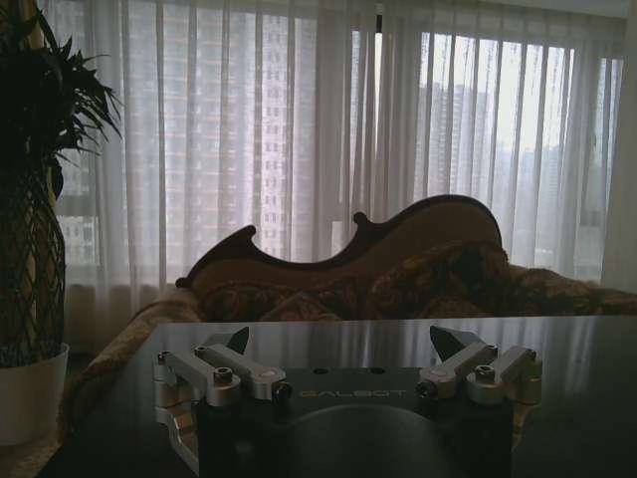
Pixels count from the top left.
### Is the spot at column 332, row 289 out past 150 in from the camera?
No

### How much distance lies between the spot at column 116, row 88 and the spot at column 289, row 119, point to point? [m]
1.012 m

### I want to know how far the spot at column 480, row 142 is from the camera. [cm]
270.5 cm

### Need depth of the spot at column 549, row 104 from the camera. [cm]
275.9 cm

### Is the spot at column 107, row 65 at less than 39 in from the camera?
No

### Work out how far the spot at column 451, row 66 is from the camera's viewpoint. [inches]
103.2 in

